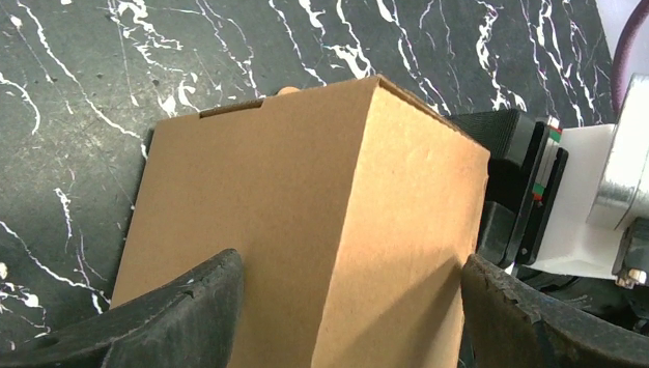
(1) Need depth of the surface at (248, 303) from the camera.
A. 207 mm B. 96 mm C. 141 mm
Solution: C
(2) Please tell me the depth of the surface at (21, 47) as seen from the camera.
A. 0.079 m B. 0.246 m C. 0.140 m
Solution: B
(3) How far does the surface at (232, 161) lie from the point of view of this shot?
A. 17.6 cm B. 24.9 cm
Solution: A
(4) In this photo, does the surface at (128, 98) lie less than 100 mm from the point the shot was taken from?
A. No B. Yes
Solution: A
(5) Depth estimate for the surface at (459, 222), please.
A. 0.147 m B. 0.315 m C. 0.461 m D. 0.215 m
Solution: A
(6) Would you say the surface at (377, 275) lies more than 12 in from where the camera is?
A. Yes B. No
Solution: B
